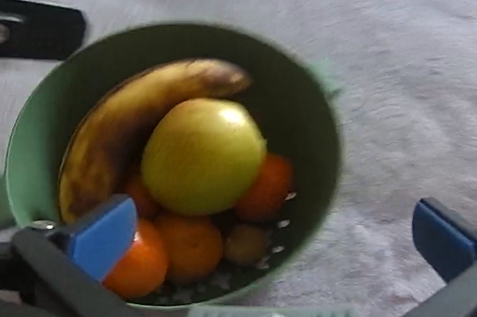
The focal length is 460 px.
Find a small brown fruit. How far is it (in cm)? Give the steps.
Pixel: (244, 243)
Edge pixels: (243, 266), (249, 224)
Span in the image = sqrt((249 - 243)^2 + (266 - 224)^2) = 42 px
True span: about 2.6 cm
Depth = focal length * true span / span in the image = 460 * 2.6 / 42 = 28.5 cm
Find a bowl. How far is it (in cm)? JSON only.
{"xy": [319, 110], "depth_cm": 27.3}
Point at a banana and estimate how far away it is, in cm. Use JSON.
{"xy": [135, 122], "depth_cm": 24.8}
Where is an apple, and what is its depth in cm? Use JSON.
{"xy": [204, 156], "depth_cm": 23.1}
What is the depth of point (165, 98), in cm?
25.6
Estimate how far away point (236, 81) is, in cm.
28.6
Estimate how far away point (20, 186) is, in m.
0.23
